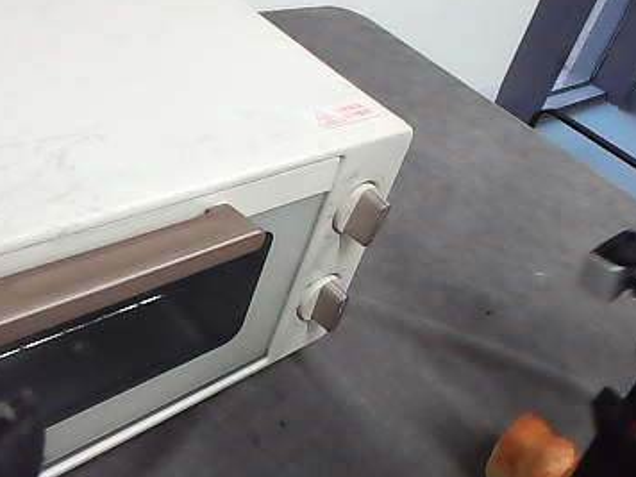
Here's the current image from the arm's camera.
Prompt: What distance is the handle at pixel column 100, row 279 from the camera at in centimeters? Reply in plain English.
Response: The z-distance from the camera to the handle at pixel column 100, row 279 is 31.5 cm.

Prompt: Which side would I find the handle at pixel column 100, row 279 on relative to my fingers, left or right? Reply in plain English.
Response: With respect to the fingers, the handle at pixel column 100, row 279 is located on the left.

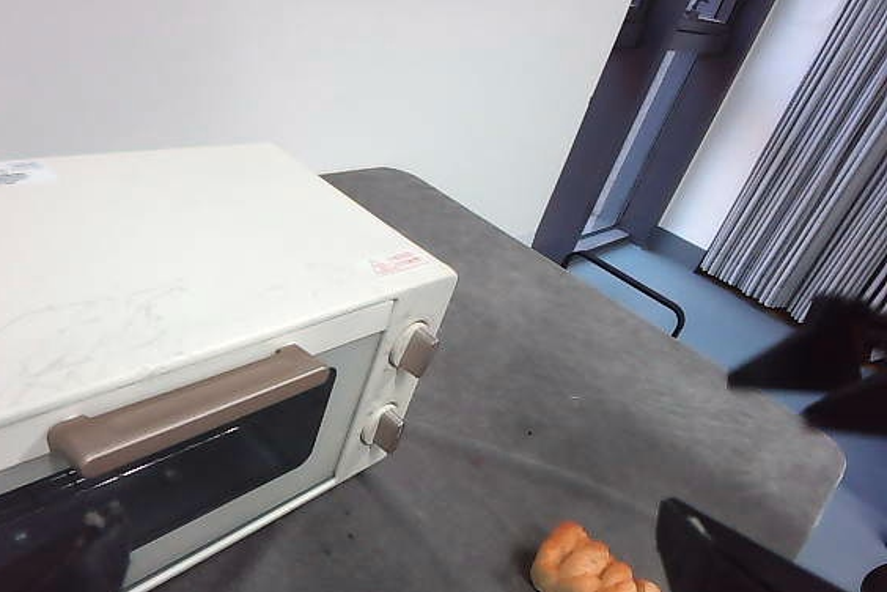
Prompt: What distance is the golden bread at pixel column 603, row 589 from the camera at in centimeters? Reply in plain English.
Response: The z-distance from the camera to the golden bread at pixel column 603, row 589 is 51.3 cm.

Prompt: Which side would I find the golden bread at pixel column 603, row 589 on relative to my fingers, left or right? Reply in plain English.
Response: With respect to the fingers, the golden bread at pixel column 603, row 589 is located on the right.

